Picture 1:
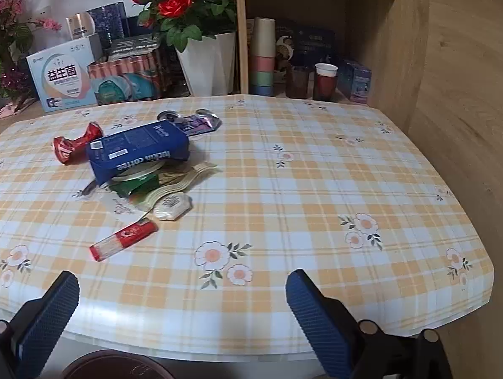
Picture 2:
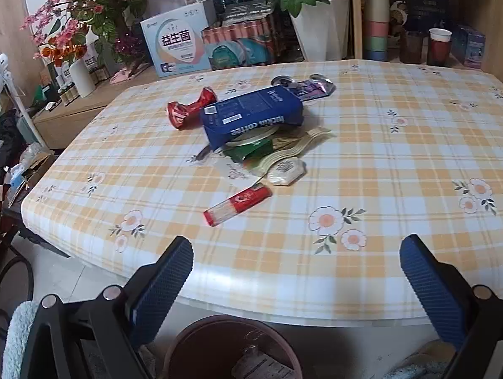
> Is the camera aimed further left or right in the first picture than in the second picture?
Right.
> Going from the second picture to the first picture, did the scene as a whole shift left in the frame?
Yes.
